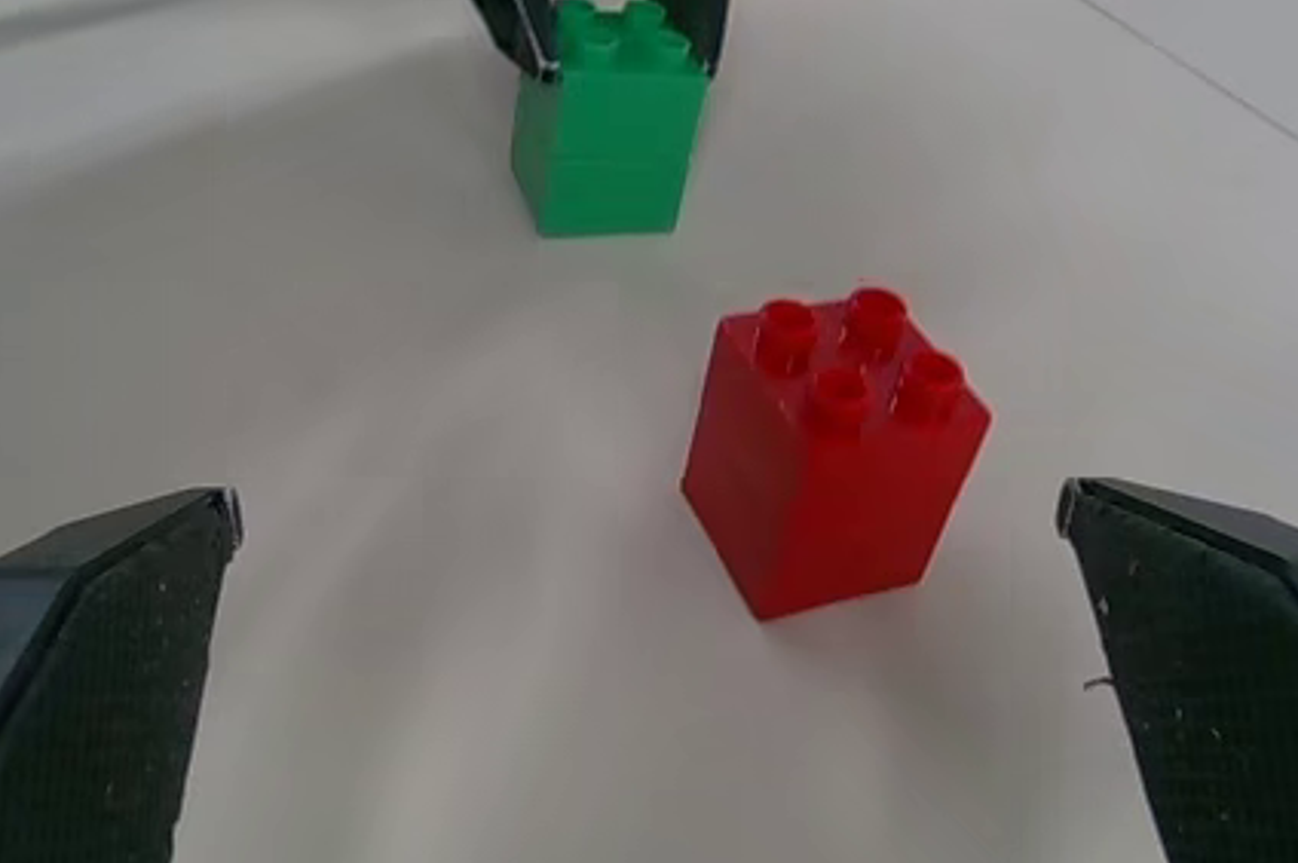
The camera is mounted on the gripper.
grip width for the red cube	5 cm
